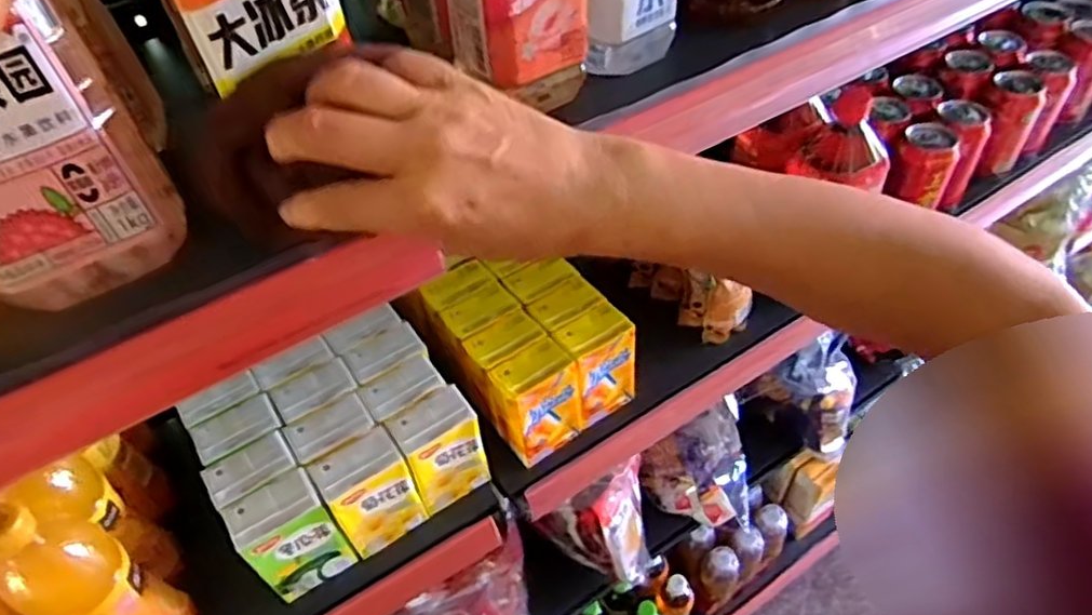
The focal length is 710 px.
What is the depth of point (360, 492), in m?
0.558
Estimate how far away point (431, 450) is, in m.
0.583
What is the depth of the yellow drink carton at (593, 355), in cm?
66.1
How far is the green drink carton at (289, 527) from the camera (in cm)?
56.2
